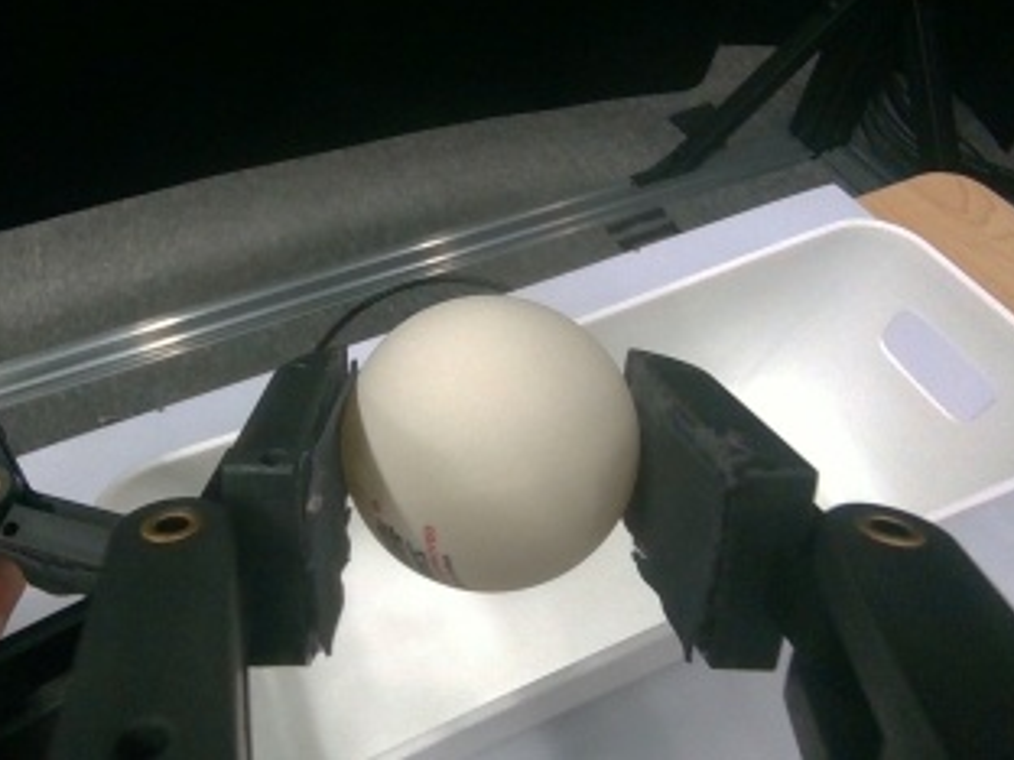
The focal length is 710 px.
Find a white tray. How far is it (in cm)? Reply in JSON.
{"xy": [862, 306], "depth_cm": 25.9}
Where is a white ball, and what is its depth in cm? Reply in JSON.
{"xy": [485, 440], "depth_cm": 8.1}
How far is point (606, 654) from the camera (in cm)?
16.6
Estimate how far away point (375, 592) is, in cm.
27.2
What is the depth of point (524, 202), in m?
1.342
